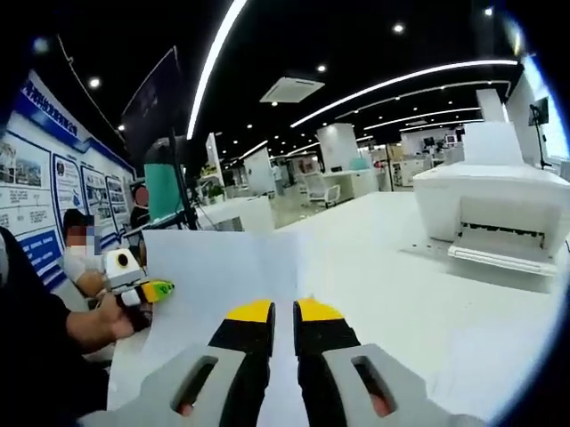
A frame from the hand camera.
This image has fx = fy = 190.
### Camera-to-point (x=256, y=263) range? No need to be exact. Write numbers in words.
One hundred ninety-three millimetres.

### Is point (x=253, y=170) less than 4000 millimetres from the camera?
Yep.

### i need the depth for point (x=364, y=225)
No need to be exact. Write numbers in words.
Five hundred thirty-seven millimetres.

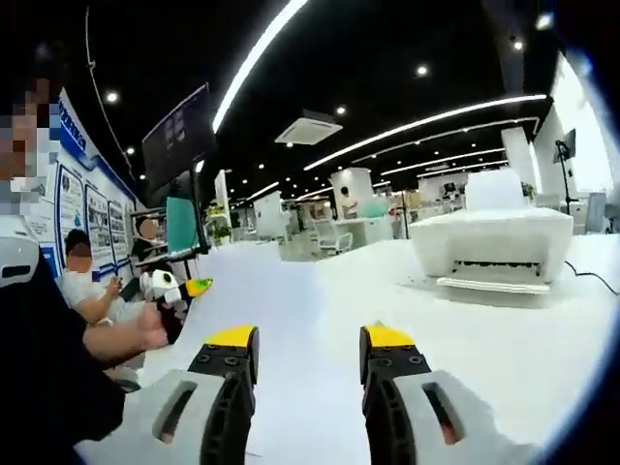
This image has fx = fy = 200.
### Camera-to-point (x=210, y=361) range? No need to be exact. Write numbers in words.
Sixty-six millimetres.

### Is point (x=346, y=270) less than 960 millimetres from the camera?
Yep.

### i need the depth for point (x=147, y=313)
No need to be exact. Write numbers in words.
Two hundred seventy-eight millimetres.

